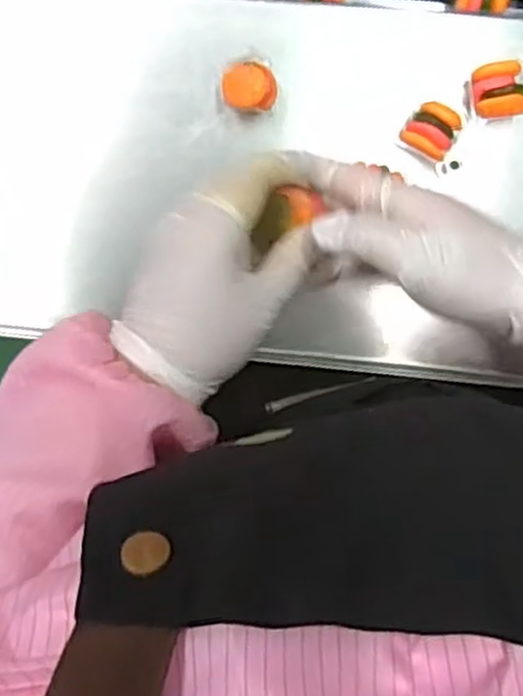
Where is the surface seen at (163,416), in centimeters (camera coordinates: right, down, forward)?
(-4.2, 2.8, 33.4)

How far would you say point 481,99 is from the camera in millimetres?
451

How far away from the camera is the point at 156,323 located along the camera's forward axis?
34.3 cm

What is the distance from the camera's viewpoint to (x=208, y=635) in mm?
232

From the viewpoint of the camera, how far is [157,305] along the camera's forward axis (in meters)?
0.34

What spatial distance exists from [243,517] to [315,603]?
0.126 feet

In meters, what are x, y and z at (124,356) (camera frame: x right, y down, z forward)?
(-0.063, 0.003, 0.350)

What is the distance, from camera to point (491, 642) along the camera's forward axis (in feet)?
0.77

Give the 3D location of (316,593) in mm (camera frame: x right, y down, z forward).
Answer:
(16, 71, 239)

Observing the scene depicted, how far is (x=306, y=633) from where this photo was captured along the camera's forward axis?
23.3 centimetres

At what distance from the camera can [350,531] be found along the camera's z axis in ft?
0.85

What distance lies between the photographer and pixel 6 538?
347mm

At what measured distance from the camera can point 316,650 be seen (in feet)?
0.76

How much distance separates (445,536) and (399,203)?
0.521 ft

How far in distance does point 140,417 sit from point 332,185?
0.492 ft

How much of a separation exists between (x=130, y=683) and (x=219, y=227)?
0.19 m
